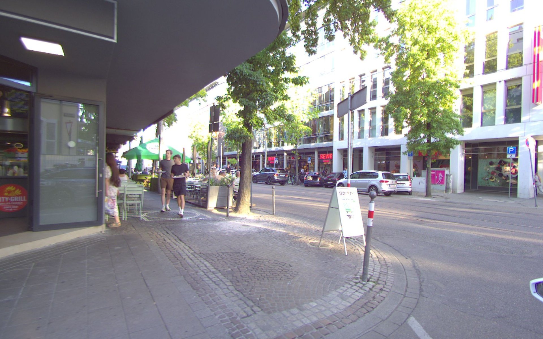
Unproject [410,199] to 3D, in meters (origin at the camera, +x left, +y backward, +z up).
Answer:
(-7.01, -14.24, -1.37)

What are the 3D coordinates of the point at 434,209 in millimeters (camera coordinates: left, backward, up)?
(-6295, -10909, -1438)

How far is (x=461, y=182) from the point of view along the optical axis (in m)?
21.3

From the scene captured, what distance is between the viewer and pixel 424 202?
524 inches

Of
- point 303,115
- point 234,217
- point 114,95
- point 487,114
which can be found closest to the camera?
point 234,217

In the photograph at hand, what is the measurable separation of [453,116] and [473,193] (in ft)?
19.0

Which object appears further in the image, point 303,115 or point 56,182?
point 303,115

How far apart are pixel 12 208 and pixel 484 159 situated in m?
28.0

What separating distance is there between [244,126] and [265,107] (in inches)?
40.3

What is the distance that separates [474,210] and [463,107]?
14.3 meters

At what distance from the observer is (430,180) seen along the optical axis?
21562mm

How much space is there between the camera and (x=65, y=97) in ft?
16.6

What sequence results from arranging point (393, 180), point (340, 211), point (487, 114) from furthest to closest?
point (487, 114) → point (393, 180) → point (340, 211)

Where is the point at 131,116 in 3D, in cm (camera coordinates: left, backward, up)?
(648, -1274, 242)

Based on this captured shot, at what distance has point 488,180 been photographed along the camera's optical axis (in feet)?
72.7

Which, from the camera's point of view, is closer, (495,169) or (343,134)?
(495,169)

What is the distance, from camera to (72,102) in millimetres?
5234

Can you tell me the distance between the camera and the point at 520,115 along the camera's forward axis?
58.2 feet

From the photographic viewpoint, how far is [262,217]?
8123mm

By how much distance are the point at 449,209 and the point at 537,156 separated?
14.6 m

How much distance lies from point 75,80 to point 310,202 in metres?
9.40

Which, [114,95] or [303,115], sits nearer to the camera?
[114,95]

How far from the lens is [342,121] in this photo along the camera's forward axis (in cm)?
2977
